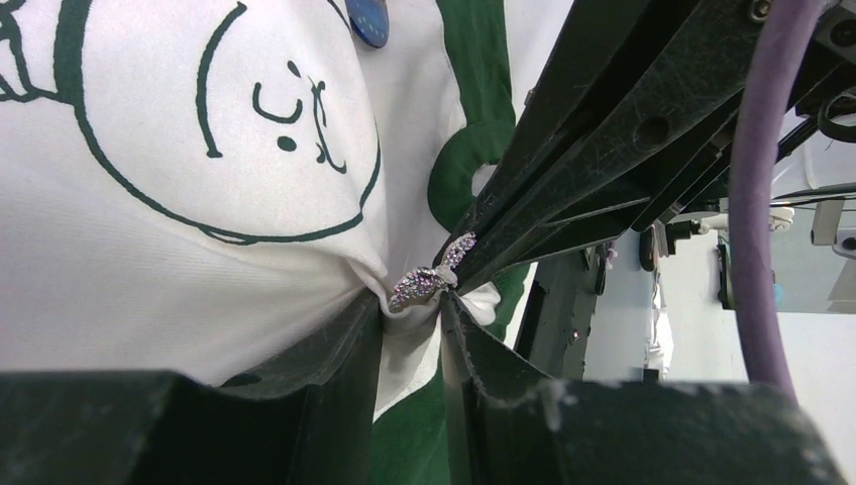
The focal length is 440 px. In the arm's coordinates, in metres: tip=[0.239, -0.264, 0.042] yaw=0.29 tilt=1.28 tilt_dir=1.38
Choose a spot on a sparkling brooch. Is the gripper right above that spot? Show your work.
Sparkling brooch: pixel (429, 279)
Going straight down, the gripper lands at: (346, 298)
Error right in the image ≈ 0.006 m
Error up in the image ≈ 0.007 m
Image right, in the arm's axes = (cos(yaw), sin(yaw)) = (cos(0.29), sin(0.29)) = (0.958, 0.286)
Image up, in the arm's axes = (-sin(yaw), cos(yaw)) = (-0.286, 0.958)
Move = error right · image right + error up · image up = 0.006 · (0.958, 0.286) + 0.007 · (-0.286, 0.958) = (0.004, 0.008) m
New position = tip + move = (0.239, -0.264) + (0.004, 0.008) = (0.243, -0.256) m
Distance to move = √(0.004² + 0.008²) = 0.009 m
Lined up (within 0.02 m)? 0.009 < 0.02, so yes
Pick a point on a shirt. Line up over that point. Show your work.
Shirt: pixel (151, 202)
Going straight down, the gripper lands at: (346, 298)
Error right in the image ≈ -0.070 m
Error up in the image ≈ 0.024 m
Image right, in the arm's axes = (cos(yaw), sin(yaw)) = (cos(0.29), sin(0.29)) = (0.958, 0.286)
Image up, in the arm's axes = (-sin(yaw), cos(yaw)) = (-0.286, 0.958)
Move = error right · image right + error up · image up = -0.070 · (0.958, 0.286) + 0.024 · (-0.286, 0.958) = (-0.074, 0.003) m
New position = tip + move = (0.239, -0.264) + (-0.074, 0.003) = (0.165, -0.261) m
Distance to move = √((-0.074)² + 0.003²) = 0.074 m
Lined up to begin with (within 0.02 m)? 0.074 ≥ 0.02, so no
